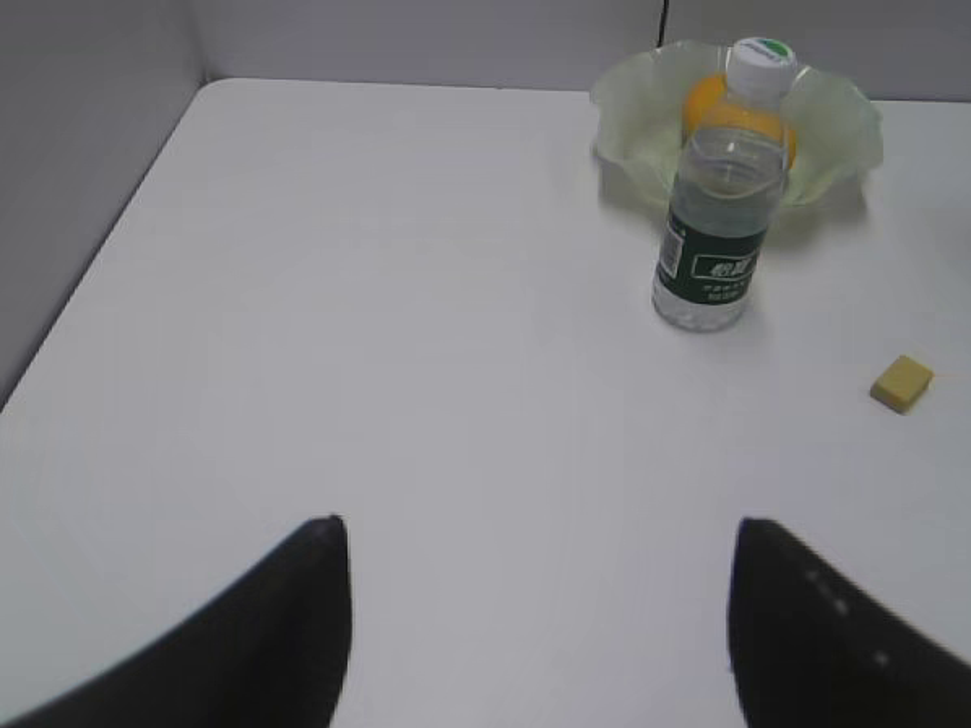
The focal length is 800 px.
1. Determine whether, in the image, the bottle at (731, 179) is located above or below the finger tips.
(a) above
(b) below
(a) above
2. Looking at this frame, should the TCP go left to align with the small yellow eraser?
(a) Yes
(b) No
(b) No
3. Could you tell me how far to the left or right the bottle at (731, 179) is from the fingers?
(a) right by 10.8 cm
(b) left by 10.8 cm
(a) right by 10.8 cm
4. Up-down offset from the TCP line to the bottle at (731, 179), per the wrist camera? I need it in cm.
Up by 1.0 cm.
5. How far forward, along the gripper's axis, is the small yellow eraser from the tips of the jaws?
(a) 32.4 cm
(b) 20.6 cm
(a) 32.4 cm
